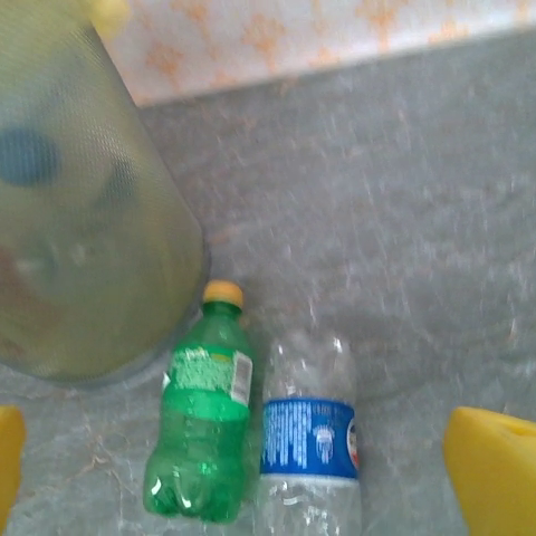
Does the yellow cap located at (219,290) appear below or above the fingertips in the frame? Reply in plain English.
The yellow cap located at (219,290) appears above the fingertips in the frame.

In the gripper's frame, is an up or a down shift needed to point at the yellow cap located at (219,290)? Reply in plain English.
For pointing at the yellow cap located at (219,290), the required vertical shift in gripper coordinates is down.

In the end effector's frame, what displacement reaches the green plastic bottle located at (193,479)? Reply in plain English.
From the current fingertip position, the green plastic bottle is reached by moving 2.4 cm to the left, 15.1 cm down and 10.4 cm forward.

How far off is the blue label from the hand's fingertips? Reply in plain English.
Distance from the fingertips to the blue label: 16.5 cm.

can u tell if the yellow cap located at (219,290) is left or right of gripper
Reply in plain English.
Relative to the end effector, the yellow cap located at (219,290) falls on the left.

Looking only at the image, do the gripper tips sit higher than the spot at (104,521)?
Yes.

